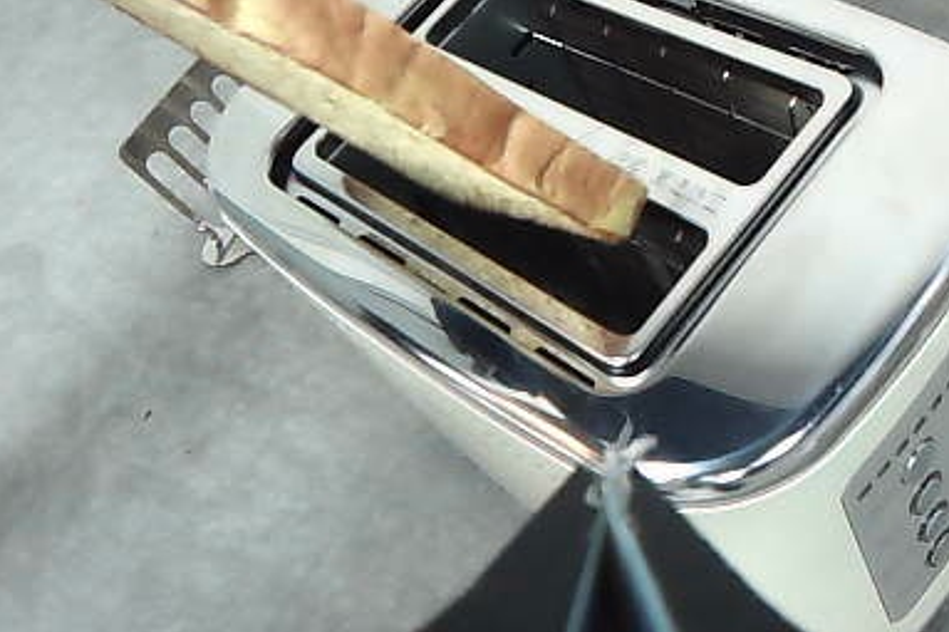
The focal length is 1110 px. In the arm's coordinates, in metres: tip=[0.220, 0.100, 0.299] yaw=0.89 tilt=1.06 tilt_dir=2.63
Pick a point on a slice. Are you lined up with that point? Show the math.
Slice: pixel (348, 63)
Spot straight below the gripper: below the image
Offset right in the image: about -0.062 m
Offset up in the image: about 0.108 m
Image right, in the arm's axes = (cos(yaw), sin(yaw)) = (cos(0.89), sin(0.89)) = (0.629, 0.777)
Image up, in the arm's axes = (-sin(yaw), cos(yaw)) = (-0.777, 0.629)
Move = offset right * image right + offset up * image up = -0.062 * (0.629, 0.777) + 0.108 * (-0.777, 0.629) = (-0.123, 0.020) m
New position = tip + move = (0.220, 0.100) + (-0.123, 0.020) = (0.097, 0.120) m
Distance to move = sqrt((-0.123)^2 + 0.020^2) = 0.125 m
Lined up (within 0.02 m)? 0.125 >= 0.02, so no
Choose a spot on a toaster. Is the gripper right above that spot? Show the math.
Toaster: pixel (806, 301)
Spot straight below the gripper: below the image
Offset right in the image: about 0.015 m
Offset up in the image: about 0.099 m
Image right, in the arm's axes = (cos(yaw), sin(yaw)) = (cos(0.89), sin(0.89)) = (0.629, 0.777)
Image up, in the arm's axes = (-sin(yaw), cos(yaw)) = (-0.777, 0.629)
Move = offset right * image right + offset up * image up = 0.015 * (0.629, 0.777) + 0.099 * (-0.777, 0.629) = (-0.067, 0.074) m
New position = tip + move = (0.220, 0.100) + (-0.067, 0.074) = (0.153, 0.174) m
Distance to move = sqrt((-0.067)^2 + 0.074^2) = 0.100 m
Lined up (within 0.02 m)? 0.100 >= 0.02, so no
